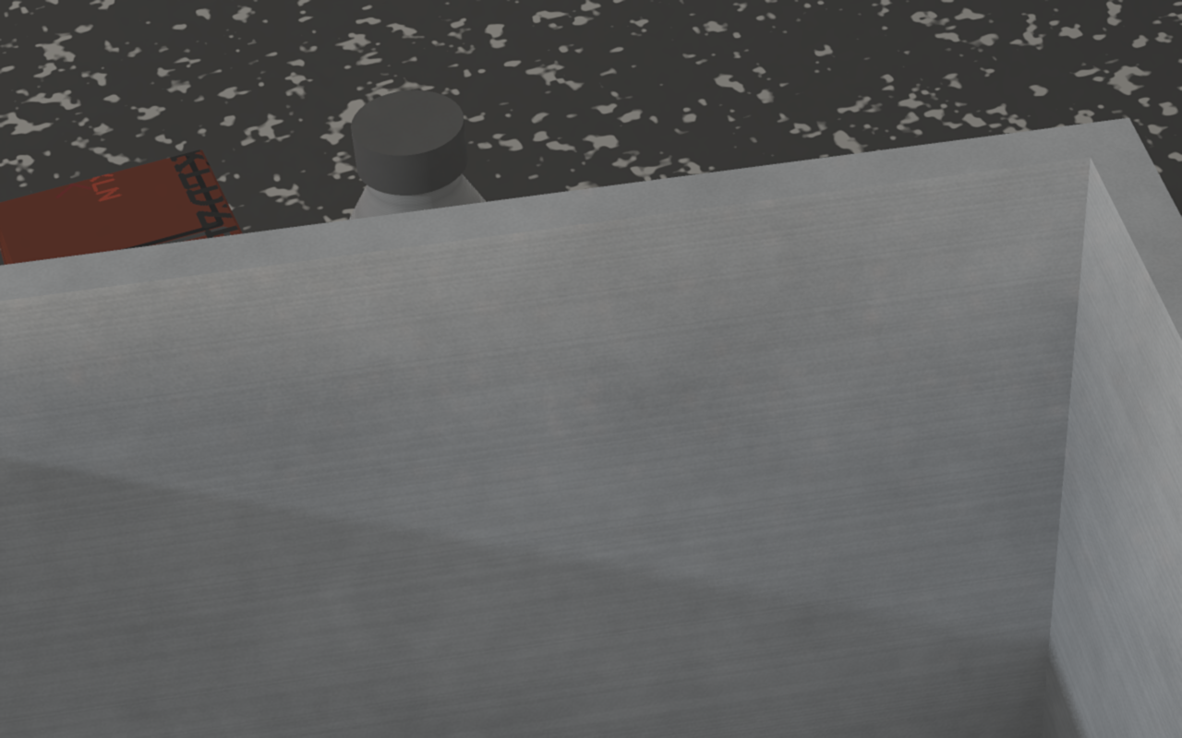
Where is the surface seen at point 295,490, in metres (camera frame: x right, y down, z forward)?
(-0.074, 0.030, 0.650)

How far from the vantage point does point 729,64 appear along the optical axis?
1047 mm

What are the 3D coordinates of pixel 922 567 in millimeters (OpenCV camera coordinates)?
(90, 54, 701)

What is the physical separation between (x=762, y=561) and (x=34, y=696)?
0.195 m

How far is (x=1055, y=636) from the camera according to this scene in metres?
0.720

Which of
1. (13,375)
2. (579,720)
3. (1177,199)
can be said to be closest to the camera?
(13,375)

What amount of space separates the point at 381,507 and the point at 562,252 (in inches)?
3.54

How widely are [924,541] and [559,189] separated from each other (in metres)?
0.333

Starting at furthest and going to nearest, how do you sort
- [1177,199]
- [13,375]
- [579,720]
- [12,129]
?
[12,129]
[1177,199]
[579,720]
[13,375]

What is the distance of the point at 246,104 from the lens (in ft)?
3.428

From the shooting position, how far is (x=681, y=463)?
66.3 centimetres

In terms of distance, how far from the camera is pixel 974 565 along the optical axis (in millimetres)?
703

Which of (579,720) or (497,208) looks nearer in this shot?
(497,208)

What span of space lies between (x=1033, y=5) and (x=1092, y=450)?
0.452 m

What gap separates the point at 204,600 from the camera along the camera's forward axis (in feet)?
2.199

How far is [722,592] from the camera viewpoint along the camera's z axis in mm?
696

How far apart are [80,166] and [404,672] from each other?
389mm

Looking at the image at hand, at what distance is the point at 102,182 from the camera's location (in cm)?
74.7

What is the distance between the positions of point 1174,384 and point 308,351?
0.203 metres

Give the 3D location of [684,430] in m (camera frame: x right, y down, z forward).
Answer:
(0.024, 0.016, 0.656)

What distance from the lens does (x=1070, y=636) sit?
27.62 inches
